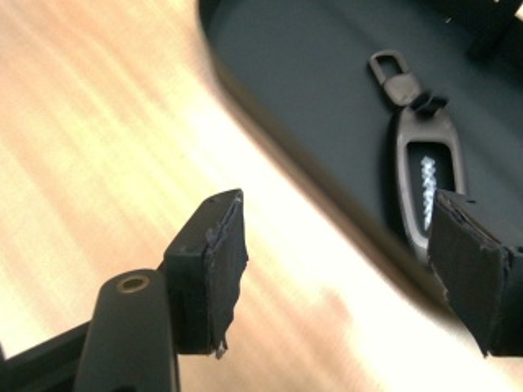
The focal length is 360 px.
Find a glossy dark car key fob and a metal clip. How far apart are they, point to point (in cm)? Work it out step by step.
Glossy dark car key fob: pixel (430, 170), depth: about 18.3 cm
Metal clip: pixel (399, 85), depth: about 21.1 cm
Difference across the image: about 5.3 cm
Depth difference = 21.1 - 18.3 = 2.8 cm
Total distance = sqrt(difference across the image^2 + depth difference^2) = sqrt(5.3^2 + 2.8^2) = 6.0 cm
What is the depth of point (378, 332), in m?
0.167
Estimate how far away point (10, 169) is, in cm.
18.6
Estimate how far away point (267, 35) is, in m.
0.228
